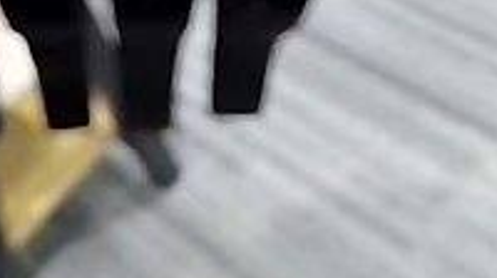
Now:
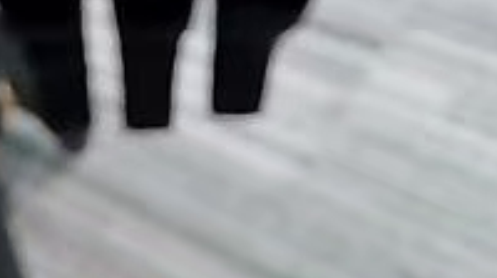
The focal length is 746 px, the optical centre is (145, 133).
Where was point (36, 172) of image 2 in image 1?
[119, 201]
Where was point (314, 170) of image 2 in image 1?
[408, 251]
